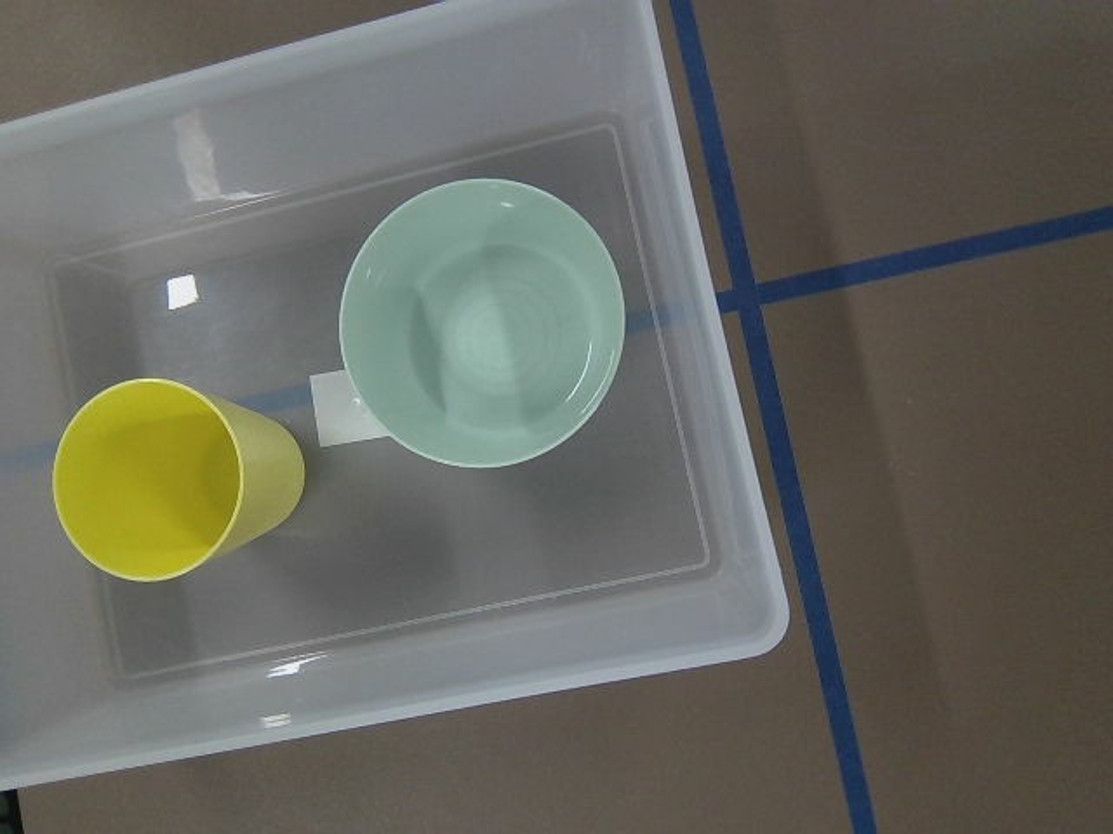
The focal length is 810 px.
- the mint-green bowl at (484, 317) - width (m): 0.121
